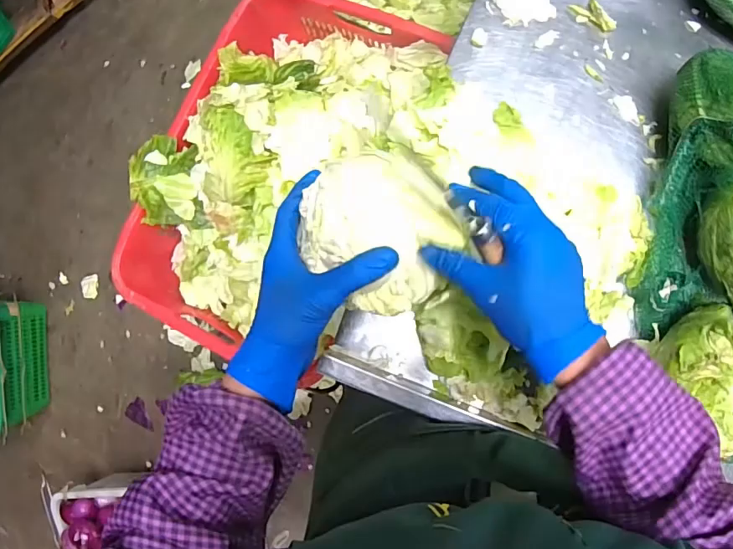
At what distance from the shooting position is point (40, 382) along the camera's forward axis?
1445 millimetres

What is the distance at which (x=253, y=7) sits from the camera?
2.586 ft

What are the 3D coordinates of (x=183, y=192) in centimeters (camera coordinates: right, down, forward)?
(-29.9, -14.1, 80.4)

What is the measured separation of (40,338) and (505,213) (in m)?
1.656

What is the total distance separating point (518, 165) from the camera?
0.481 meters

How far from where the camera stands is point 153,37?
1.458 meters

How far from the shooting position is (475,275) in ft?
1.123

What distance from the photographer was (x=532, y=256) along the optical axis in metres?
0.322

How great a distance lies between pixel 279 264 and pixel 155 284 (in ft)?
1.827

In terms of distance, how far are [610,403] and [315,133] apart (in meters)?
0.599

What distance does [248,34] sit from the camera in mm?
846

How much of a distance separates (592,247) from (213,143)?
0.549 m

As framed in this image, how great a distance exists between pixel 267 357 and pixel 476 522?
0.199 m

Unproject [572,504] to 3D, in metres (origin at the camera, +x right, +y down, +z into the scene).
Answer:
(0.151, 0.165, 0.327)

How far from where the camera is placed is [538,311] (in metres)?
0.320

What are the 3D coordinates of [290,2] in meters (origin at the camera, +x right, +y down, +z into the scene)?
(-0.141, -0.492, 0.824)

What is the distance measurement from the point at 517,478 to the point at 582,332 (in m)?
0.117

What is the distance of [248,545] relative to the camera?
0.391 meters
